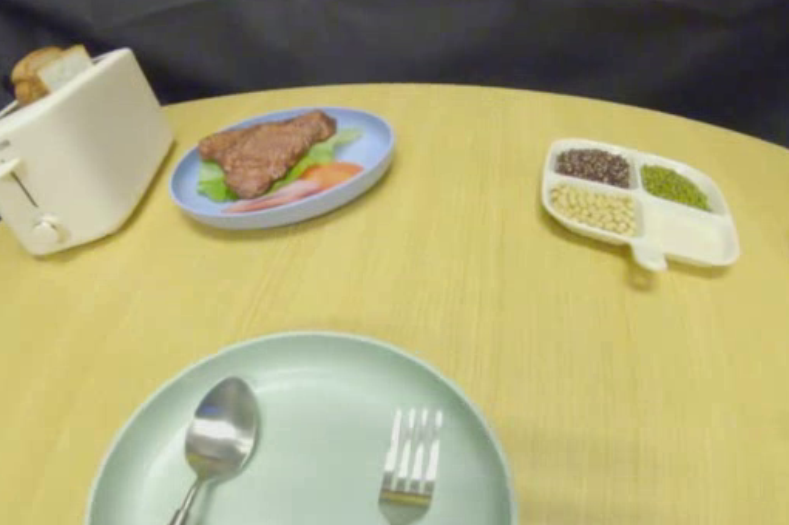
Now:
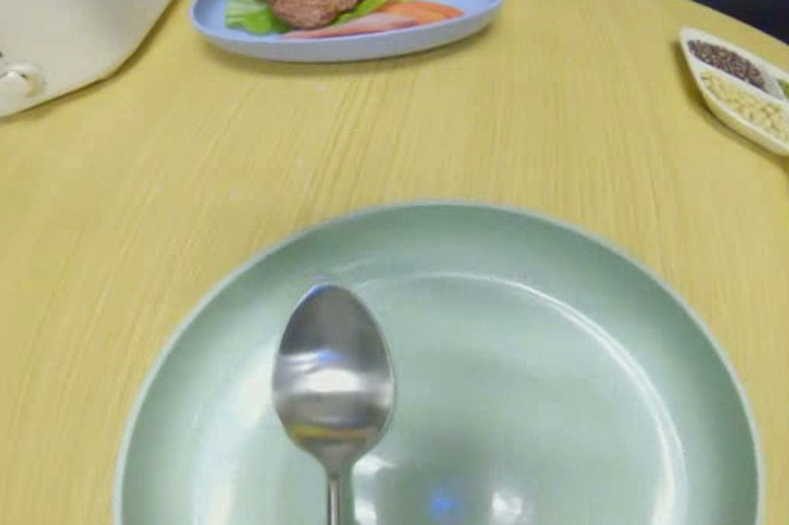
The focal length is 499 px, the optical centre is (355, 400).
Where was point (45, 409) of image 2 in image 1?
[58, 463]
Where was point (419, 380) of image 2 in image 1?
[278, 445]
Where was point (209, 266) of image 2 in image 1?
[167, 378]
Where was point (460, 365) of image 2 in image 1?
[305, 435]
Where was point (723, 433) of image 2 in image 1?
[493, 468]
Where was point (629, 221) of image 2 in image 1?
[453, 329]
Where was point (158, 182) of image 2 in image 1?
[142, 321]
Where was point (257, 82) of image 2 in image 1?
[212, 246]
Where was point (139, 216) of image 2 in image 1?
[128, 344]
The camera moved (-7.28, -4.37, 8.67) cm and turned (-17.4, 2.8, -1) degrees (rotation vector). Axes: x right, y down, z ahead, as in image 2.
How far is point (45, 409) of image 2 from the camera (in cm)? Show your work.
Same point in image 1: (58, 463)
Lens distortion: too large to triangulate
Depth by eye ≈ 17.5 cm
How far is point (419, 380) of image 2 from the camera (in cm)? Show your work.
Same point in image 1: (278, 445)
Lens distortion: small
Corrected for the turn = (278, 445) rotated by (17.4, -2.8, 1) degrees = (251, 290)
Disparity in x = 251 - 419 = -168 px
Pixels from centre = 251 - 355 = -104 px
Depth = (focal length * move right - pixels from centre * move ahead) / disparity = (499 * (-7.28) - (-104) * 8.67) / (-168) = (-3632.72 - (-901.68)) / (-168) = -2731.04 / (-168) = 16.3 cm
